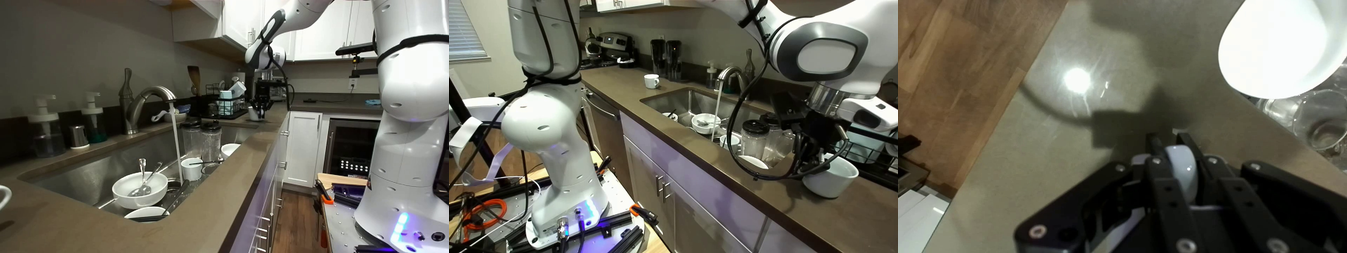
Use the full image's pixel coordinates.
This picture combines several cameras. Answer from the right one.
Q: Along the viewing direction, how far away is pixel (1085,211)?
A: I'd estimate 9.4 centimetres.
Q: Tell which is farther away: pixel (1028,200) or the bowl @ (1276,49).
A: The bowl @ (1276,49), it's more distant.
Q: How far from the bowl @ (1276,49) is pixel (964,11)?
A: That's roughly 110.7 centimetres.
